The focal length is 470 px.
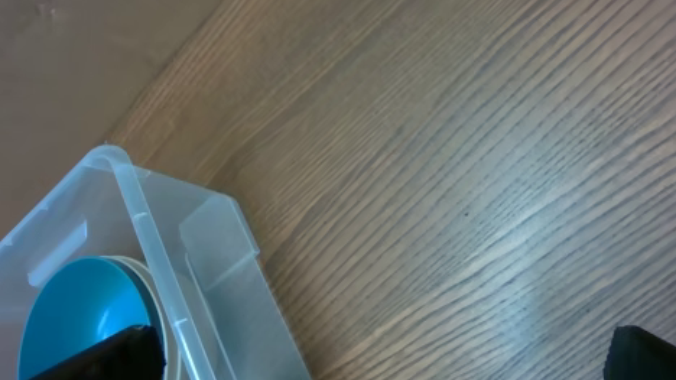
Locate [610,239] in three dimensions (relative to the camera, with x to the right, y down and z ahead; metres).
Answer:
(0.184, 0.033, 0.302)

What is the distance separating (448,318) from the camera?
1.147 feet

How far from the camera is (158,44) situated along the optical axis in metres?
0.52

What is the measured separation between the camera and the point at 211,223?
18.26 inches

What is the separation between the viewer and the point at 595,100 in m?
0.32

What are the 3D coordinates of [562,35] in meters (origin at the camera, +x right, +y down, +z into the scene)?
(0.167, -0.115, 0.333)

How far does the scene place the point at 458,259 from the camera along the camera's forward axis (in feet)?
1.15

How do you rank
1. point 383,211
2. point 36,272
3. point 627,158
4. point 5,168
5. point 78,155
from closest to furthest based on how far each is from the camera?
1. point 627,158
2. point 383,211
3. point 36,272
4. point 5,168
5. point 78,155

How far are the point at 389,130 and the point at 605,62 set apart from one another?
0.561ft

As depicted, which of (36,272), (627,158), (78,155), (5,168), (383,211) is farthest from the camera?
(78,155)

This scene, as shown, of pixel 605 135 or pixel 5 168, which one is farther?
pixel 5 168

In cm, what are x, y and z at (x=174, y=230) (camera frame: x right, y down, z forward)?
(-12.4, 3.1, 37.0)

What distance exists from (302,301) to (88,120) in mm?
335

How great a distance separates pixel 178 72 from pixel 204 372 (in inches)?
13.92

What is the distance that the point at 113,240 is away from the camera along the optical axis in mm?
444

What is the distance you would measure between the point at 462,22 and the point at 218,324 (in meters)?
0.34

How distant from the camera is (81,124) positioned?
550mm

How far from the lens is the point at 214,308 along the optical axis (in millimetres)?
449

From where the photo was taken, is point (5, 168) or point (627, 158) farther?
point (5, 168)

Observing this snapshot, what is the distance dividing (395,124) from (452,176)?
0.07 meters

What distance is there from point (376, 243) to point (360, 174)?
6.1 centimetres

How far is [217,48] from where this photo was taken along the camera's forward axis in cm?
50.5

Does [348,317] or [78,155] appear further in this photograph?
[78,155]
